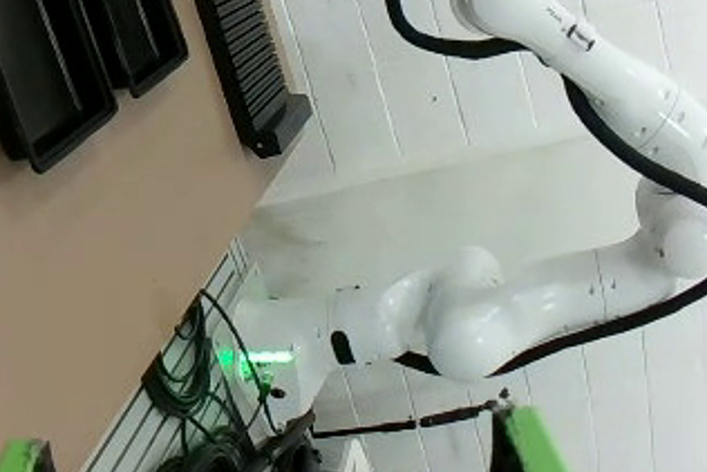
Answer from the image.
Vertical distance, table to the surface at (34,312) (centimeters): 0.0
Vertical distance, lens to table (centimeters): 34.9
